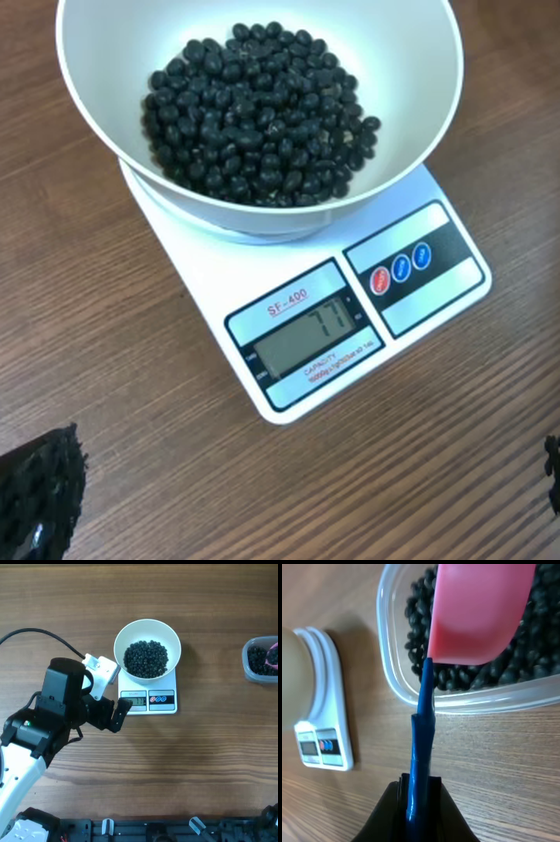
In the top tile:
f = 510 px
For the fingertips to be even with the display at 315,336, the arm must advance 15 cm.
